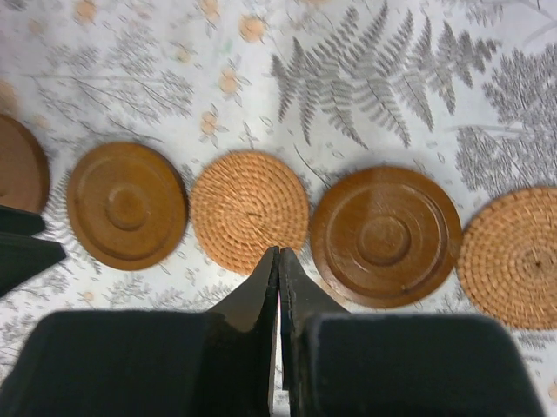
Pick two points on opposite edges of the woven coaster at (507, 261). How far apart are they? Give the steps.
Physical size ≈ 9.8 cm
Edge pixels: (507, 195), (507, 324)
Size in the image = 324 − 195 = 129 px
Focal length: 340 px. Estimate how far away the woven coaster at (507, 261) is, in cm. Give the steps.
Distance from the camera = focal length × physical size ÷ size in the image = 340 × 9.8 ÷ 129 = 25.8 cm
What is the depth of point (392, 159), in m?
0.251
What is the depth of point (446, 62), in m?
0.234
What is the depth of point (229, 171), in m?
0.266
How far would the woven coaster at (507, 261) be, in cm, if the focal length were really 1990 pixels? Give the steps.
Distance from the camera = focal length × physical size ÷ size in the image = 1990 × 9.8 ÷ 129 = 151.2 cm
